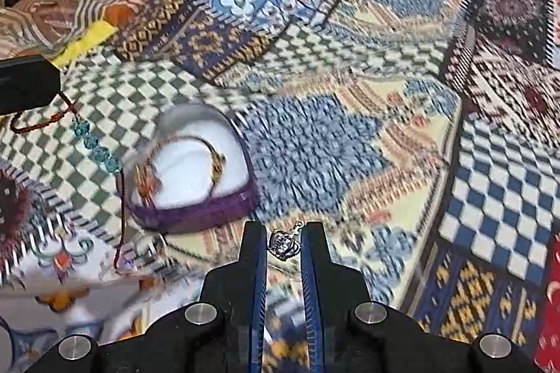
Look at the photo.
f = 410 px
Query: How wide is the heart-shaped jewelry box @ 189,179, for grasping purposes (mm)? Use a full sentence.
Result: Side to side, the width of the heart-shaped jewelry box @ 189,179 is about 94 mm.
Query: The patchwork bedspread @ 464,115 is how far from the camera (mm)? Use a full sentence.
Result: The camera is separated from the patchwork bedspread @ 464,115 by 321 mm.
